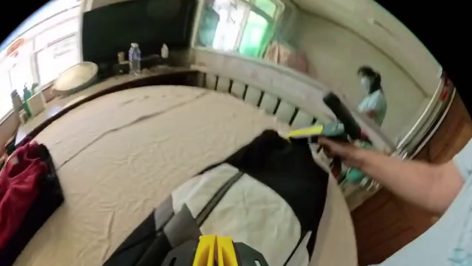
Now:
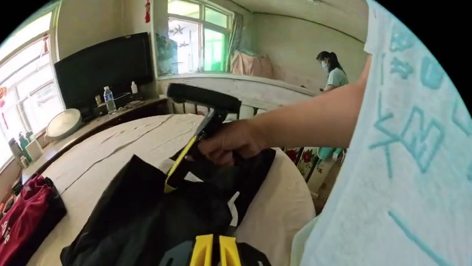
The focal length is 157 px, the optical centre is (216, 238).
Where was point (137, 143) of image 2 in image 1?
[166, 116]
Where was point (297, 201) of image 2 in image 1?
[346, 245]
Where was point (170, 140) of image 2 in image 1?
[210, 123]
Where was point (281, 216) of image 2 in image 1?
[334, 262]
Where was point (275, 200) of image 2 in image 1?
[330, 242]
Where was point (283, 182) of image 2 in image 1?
[335, 217]
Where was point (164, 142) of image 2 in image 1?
[203, 123]
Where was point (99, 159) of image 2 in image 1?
[115, 127]
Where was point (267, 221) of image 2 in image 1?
out of view
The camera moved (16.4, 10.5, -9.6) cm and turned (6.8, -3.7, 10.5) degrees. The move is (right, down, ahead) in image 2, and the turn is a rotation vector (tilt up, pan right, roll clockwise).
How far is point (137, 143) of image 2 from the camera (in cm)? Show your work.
In image 1: (166, 116)
Lens distortion: too large to triangulate
Estimated depth ≈ 66.8 cm
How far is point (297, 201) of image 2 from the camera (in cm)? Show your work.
In image 1: (346, 245)
Lens distortion: too large to triangulate
Estimated depth ≈ 45.5 cm
